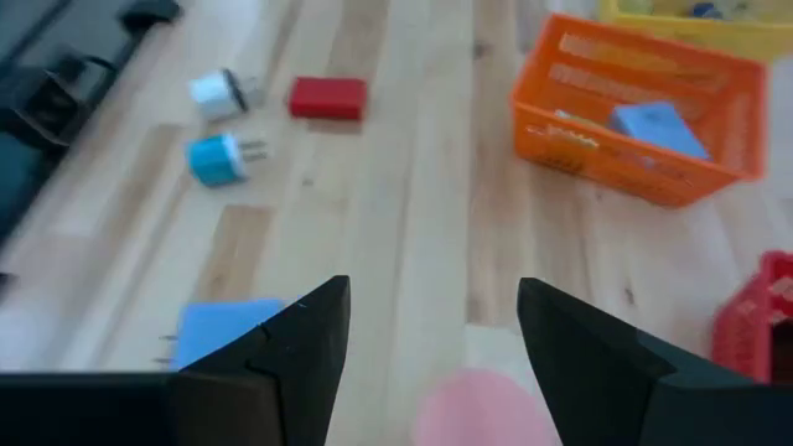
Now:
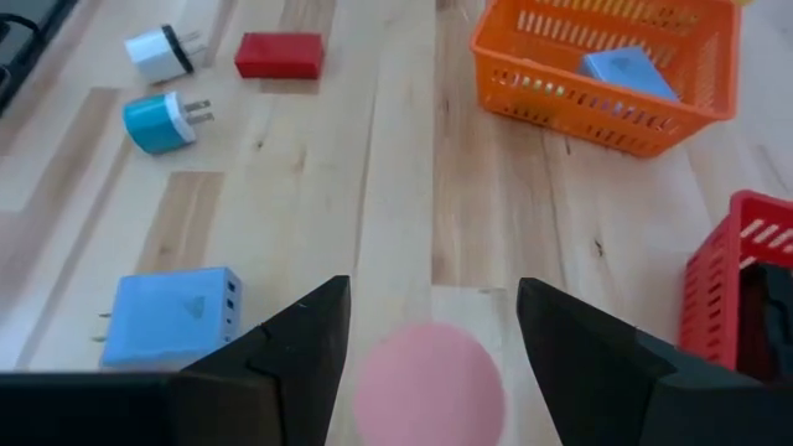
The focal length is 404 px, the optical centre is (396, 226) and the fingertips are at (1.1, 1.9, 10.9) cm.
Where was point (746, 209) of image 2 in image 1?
[776, 269]
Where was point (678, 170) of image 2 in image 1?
[705, 223]
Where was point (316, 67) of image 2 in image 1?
[360, 110]
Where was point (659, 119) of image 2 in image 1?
[687, 175]
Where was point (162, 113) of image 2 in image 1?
[221, 152]
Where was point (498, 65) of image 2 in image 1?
[533, 117]
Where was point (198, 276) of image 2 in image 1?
[252, 307]
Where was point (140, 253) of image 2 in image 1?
[195, 281]
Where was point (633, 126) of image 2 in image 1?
[661, 180]
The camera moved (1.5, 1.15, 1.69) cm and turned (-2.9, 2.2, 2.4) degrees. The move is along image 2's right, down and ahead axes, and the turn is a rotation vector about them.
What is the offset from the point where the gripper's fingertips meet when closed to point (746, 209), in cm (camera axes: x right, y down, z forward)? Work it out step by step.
In image 1: (776, 269)
Lens distortion: small
With the camera's turn undone = (776, 269) rotated by (2.9, -2.2, -2.4) degrees = (748, 232)
Disparity in y = 232 - 209 = 23 px
Pixels from centre = 232 - 226 = 6 px
Depth = (focal length · move down - pixels from centre · move ahead) / disparity = (404 · 1.15 - 6 · 1.69) / 23 = (464.6 - 10.14) / 23 = 454.46 / 23 = 19.8 cm
Right of the camera ≈ 17.4 cm
Down from the camera ≈ -0.8 cm
Offset = (right, down, depth) - fingertips = (17.4, -0.8, 19.8) - (1.1, 1.9, 10.9) = (16.3, -2.7, 8.9) cm
Between the fingers? no
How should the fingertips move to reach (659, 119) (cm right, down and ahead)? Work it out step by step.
In image 1: (687, 175)
Lens distortion: small
With the camera's turn undone = (687, 175) rotated by (2.9, -2.2, -2.4) degrees = (664, 144)
Disparity in y = 144 - 119 = 25 px
Pixels from centre = 144 - 226 = -82 px
Depth = (focal length · move down - pixels from centre · move ahead) / disparity = (404 · 1.15 - (-82) · 1.69) / 25 = (464.6 - (-138.58)) / 25 = 603.18 / 25 = 24.1 cm
Right of the camera ≈ 15.8 cm
Down from the camera ≈ -6.5 cm
Offset = (right, down, depth) - fingertips = (15.8, -6.5, 24.1) - (1.1, 1.9, 10.9) = (14.7, -8.4, 13.2) cm
Between the fingers? no
